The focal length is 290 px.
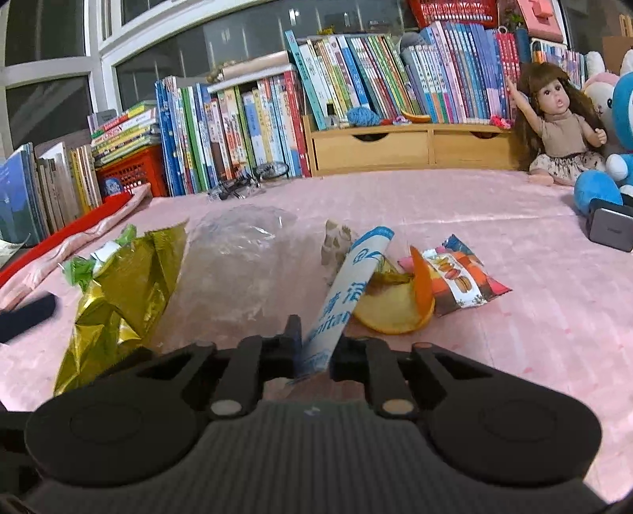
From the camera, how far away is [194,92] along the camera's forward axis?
1.883 feet

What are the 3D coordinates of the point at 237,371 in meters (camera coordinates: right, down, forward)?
(-0.020, 0.031, 0.071)

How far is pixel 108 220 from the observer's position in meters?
0.500

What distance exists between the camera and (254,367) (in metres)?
0.073

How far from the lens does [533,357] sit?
13.0 cm

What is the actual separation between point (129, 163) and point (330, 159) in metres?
0.507

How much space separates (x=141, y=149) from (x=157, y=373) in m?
0.708

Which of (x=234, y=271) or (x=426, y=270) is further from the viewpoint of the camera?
(x=234, y=271)

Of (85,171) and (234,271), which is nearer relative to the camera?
(234,271)

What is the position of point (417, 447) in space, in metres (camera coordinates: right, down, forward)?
(0.019, 0.036, 0.043)

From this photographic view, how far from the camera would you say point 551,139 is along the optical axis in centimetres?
37.5

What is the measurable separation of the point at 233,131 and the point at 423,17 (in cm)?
51.9

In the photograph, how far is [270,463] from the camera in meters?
0.041

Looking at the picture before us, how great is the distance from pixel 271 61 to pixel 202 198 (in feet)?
1.111

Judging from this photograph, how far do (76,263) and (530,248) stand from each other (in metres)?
0.481

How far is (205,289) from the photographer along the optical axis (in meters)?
0.182

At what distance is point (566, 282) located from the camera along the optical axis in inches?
6.91

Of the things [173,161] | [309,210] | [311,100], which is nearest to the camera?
[309,210]

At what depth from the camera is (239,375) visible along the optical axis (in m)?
0.069

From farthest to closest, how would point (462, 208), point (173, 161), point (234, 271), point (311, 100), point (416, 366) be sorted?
point (173, 161) → point (311, 100) → point (462, 208) → point (234, 271) → point (416, 366)

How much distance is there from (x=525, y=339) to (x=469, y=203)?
0.246 metres

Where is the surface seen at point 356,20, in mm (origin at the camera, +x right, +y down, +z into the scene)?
(124, -677, 657)

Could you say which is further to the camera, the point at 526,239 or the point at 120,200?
the point at 120,200
